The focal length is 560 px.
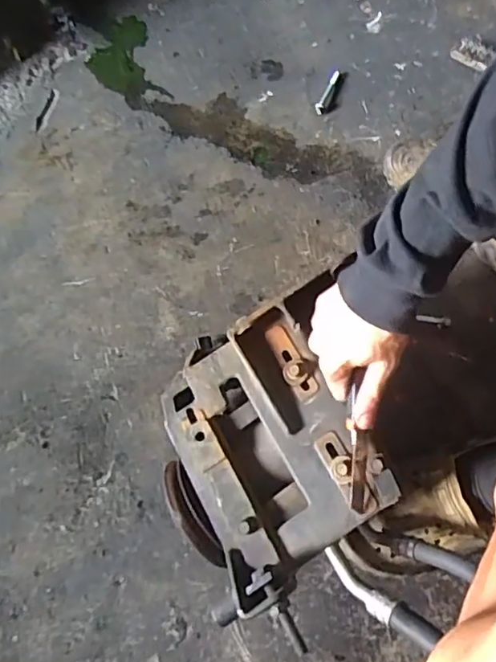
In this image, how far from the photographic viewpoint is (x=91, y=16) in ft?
3.54

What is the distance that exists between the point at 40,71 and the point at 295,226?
560 millimetres

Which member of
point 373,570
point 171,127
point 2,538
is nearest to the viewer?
point 373,570

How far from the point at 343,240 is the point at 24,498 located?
1.731 ft

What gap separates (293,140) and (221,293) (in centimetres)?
29.0

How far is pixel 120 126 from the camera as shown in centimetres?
96.3

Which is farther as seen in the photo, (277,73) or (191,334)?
(277,73)

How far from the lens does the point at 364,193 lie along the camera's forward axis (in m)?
0.83

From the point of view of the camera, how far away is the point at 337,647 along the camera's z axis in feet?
2.09

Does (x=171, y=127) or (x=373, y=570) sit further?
(x=171, y=127)

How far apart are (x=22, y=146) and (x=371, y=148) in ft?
1.87

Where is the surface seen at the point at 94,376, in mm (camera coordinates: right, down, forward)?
(-194, 53, 816)

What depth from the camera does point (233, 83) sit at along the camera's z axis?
0.96 metres

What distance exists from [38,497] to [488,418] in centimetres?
56.2

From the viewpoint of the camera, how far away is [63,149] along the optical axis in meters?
0.96

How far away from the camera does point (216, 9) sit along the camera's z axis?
1.03 m

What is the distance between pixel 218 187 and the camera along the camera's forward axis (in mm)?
890

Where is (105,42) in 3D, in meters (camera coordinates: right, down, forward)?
(-0.251, -0.534, 1.048)

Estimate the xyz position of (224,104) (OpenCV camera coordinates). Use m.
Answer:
(-0.034, -0.388, 0.941)

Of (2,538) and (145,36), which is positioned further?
(145,36)

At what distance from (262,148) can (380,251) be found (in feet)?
1.75

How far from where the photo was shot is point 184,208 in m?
0.89

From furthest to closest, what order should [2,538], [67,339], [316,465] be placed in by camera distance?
1. [67,339]
2. [2,538]
3. [316,465]
